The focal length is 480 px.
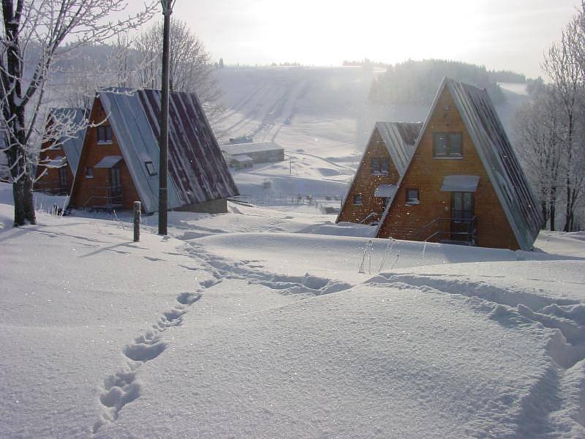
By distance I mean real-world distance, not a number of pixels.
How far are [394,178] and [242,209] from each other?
33.8 feet

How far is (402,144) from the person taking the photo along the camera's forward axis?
2852cm

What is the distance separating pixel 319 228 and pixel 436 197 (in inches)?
202

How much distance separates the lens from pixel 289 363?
15.0ft

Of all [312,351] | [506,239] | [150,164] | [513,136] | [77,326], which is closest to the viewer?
[312,351]

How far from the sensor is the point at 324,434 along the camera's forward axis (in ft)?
11.8

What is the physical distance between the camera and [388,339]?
4879mm

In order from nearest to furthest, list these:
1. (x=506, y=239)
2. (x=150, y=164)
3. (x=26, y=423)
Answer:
1. (x=26, y=423)
2. (x=506, y=239)
3. (x=150, y=164)

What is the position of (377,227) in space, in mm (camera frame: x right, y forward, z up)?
(3575, 20344, -322)

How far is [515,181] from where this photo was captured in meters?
21.8

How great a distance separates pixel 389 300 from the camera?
595 cm

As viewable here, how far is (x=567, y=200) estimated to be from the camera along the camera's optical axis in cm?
3219

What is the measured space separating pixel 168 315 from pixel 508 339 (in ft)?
13.3

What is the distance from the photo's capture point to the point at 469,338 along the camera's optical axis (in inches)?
191

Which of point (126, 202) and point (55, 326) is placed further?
point (126, 202)

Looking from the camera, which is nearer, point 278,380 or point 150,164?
point 278,380

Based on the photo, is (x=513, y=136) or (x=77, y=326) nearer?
(x=77, y=326)

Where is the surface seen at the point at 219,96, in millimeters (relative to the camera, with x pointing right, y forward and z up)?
(-6980, 46500, 11750)

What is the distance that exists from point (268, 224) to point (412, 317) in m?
16.7

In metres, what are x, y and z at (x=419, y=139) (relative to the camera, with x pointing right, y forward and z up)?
(5.15, 19.67, 3.25)

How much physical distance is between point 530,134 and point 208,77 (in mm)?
27683

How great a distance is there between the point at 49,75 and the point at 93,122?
45.6 feet

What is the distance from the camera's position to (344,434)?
11.7ft
